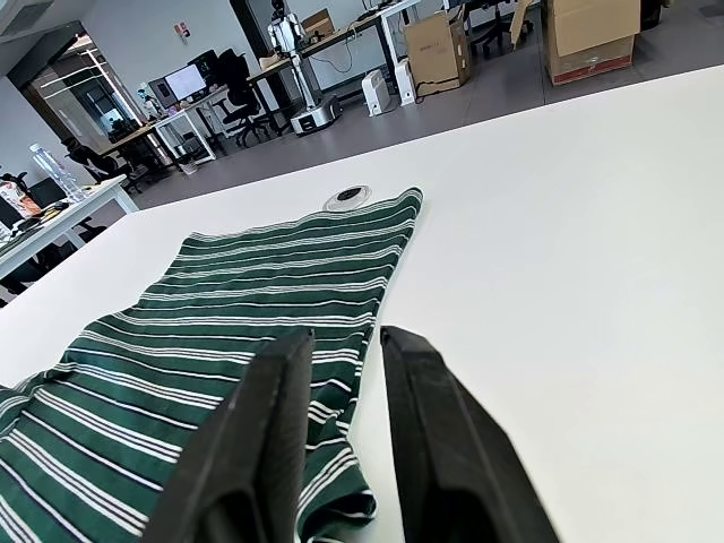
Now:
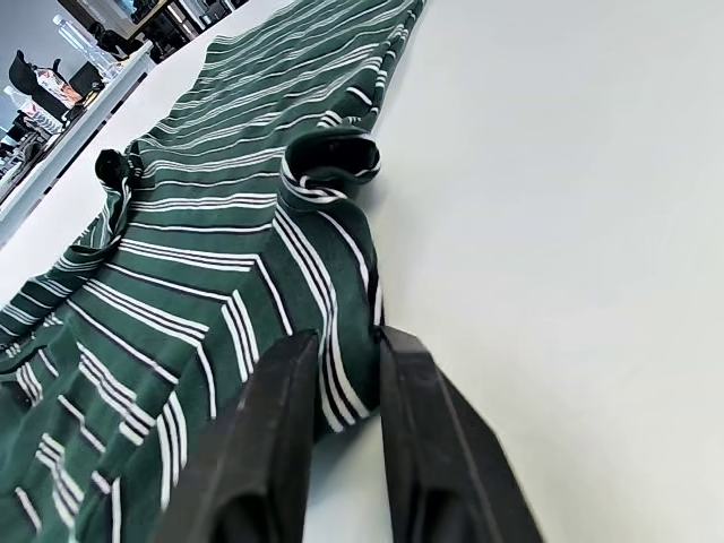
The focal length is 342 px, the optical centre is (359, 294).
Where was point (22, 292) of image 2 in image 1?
out of view
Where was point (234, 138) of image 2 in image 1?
[214, 368]
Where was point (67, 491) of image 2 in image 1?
out of view
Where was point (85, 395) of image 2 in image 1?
out of view
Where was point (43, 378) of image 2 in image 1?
out of view
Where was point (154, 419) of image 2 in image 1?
out of view
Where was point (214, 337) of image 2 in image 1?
out of view
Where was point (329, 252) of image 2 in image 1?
out of view
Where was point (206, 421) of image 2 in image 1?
out of view
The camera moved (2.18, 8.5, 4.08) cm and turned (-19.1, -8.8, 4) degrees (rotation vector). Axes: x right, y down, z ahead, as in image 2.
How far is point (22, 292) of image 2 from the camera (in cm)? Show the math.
In image 1: out of view, so can't triangulate
Depth by eye ≈ 29.0 cm
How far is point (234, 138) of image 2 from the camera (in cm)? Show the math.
In image 1: (214, 368)
Lens distortion: small
Corrected for the turn = (214, 368) rotated by (19.1, 8.8, -4) degrees = (276, 259)
Disparity in y = 259 − 138 = 121 px
Pixels from centre = 259 − 294 = -35 px
Depth = (focal length × move down − pixels from centre × move ahead) / disparity = (342 × 8.5 − (-35) × 4.08) / 121 = (2907 − (-142.8)) / 121 = 3049.8 / 121 = 25.2 cm
